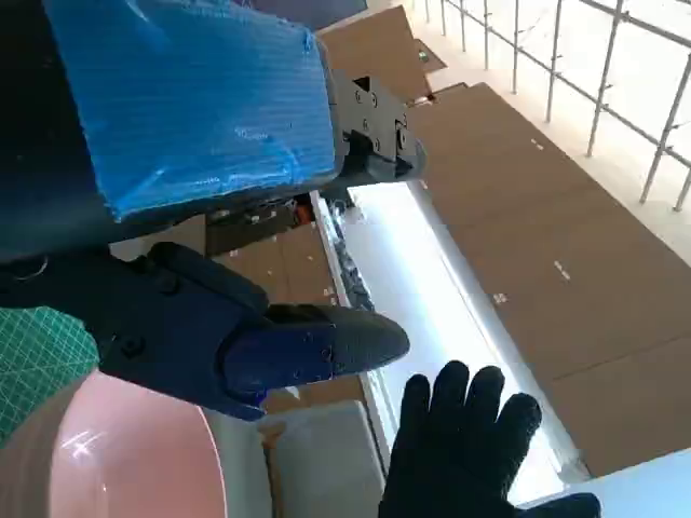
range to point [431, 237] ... 276.2 cm.
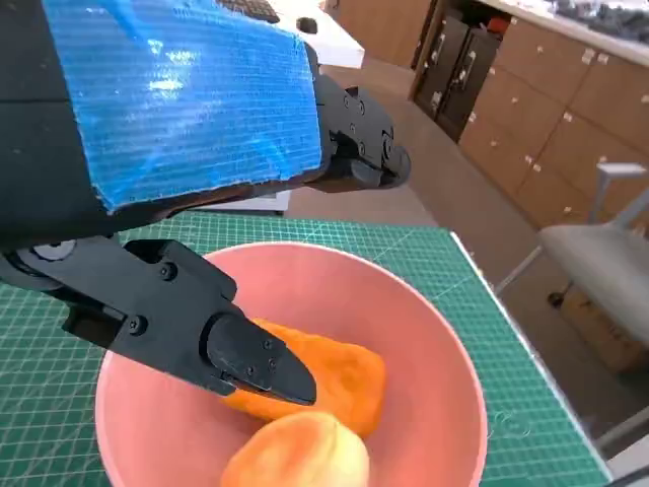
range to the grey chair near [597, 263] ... 112.0 cm.
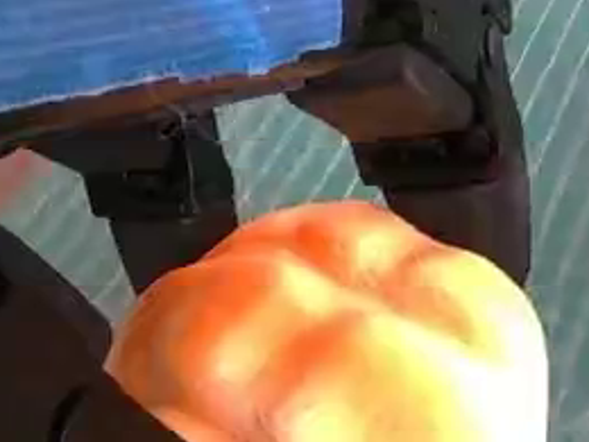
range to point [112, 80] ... 7.0 cm.
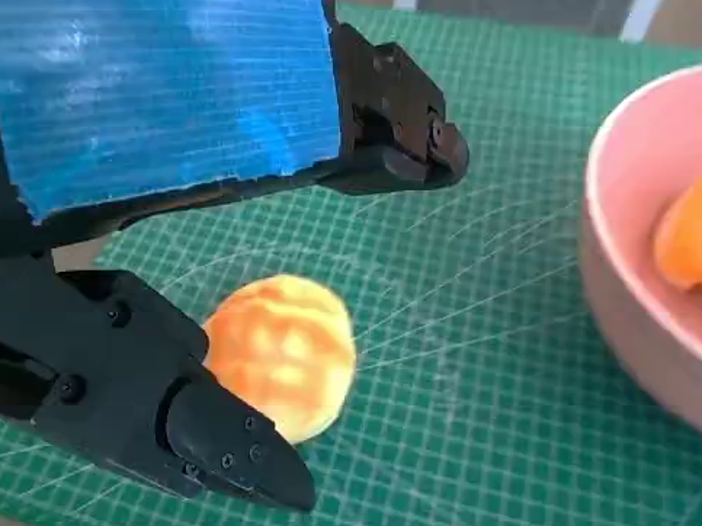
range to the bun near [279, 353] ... 24.0 cm.
